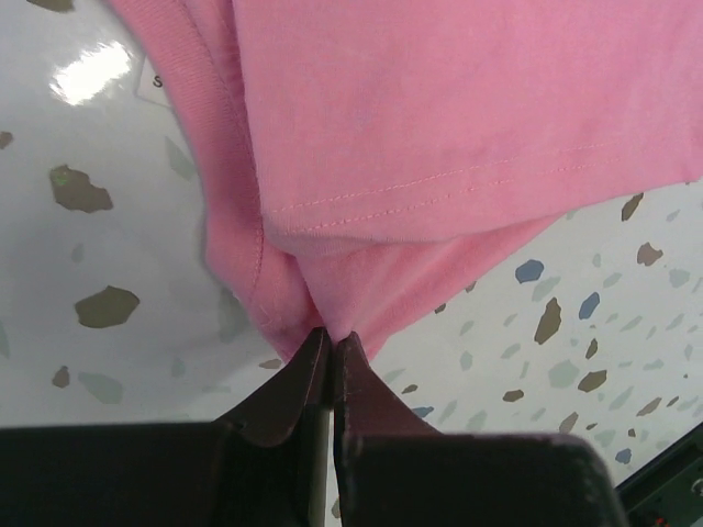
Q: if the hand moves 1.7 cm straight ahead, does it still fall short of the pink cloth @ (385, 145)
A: yes
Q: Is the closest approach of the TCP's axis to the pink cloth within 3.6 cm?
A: no
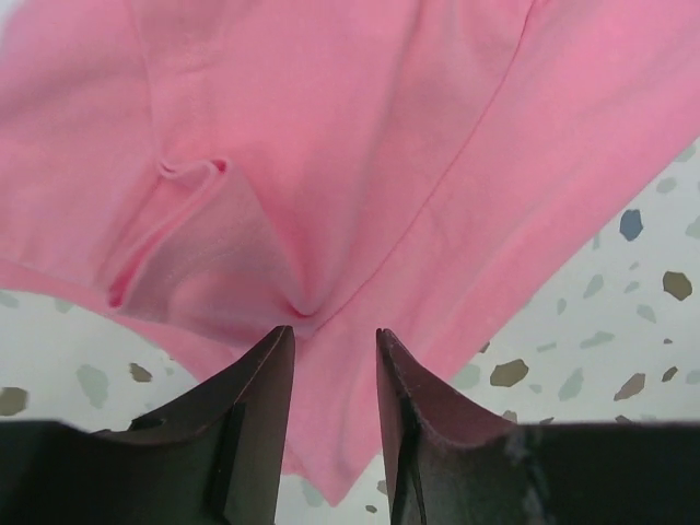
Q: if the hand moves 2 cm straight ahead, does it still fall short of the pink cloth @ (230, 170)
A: yes
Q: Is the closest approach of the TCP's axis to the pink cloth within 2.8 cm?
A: no
